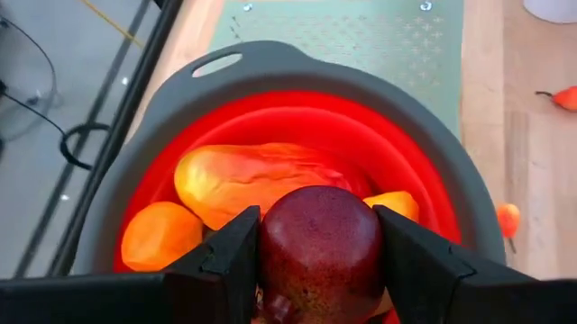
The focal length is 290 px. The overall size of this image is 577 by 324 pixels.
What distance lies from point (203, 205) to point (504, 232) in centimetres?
31.5

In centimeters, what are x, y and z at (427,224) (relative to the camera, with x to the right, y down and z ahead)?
(6.9, 3.0, 14.7)

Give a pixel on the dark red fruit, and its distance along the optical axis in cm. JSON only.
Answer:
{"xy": [317, 242], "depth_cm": 8.4}

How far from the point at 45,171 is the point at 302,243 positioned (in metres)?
2.06

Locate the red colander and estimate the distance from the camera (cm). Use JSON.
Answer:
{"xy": [270, 107], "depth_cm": 18.0}

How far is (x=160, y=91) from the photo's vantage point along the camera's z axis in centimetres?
17.9

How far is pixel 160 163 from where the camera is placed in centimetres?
17.6

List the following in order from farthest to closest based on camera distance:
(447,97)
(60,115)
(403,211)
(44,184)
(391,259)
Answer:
(60,115), (44,184), (447,97), (403,211), (391,259)

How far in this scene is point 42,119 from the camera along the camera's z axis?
5.747 ft

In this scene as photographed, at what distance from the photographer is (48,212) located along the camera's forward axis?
4.965ft

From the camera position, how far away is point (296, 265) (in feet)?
0.27

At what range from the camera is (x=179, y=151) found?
7.04 inches

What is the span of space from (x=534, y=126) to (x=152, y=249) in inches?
16.72

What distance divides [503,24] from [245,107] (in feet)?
1.39

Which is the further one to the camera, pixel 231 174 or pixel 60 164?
pixel 60 164

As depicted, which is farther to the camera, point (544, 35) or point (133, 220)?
point (544, 35)

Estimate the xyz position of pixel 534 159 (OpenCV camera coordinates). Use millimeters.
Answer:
(283, -6, 336)

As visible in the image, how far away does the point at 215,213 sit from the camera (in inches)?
6.22

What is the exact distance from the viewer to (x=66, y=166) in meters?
1.59
